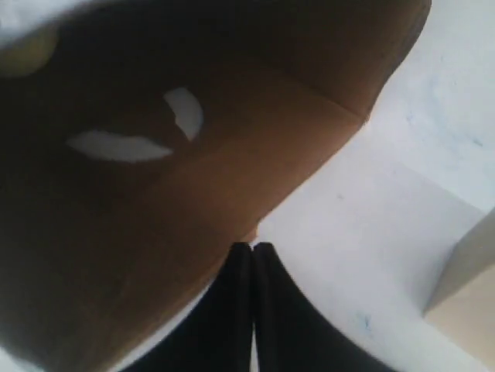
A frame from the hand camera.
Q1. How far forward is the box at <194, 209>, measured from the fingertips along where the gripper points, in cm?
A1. 6.7 cm

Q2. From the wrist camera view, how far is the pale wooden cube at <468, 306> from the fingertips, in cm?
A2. 9.2 cm

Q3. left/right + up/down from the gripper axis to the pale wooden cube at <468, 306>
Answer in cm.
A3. 8.5 cm right, 3.1 cm down

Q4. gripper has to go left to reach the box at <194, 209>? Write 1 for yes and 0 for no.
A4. 1

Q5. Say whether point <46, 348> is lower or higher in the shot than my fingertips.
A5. lower

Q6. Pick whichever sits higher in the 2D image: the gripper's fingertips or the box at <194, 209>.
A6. the box at <194, 209>

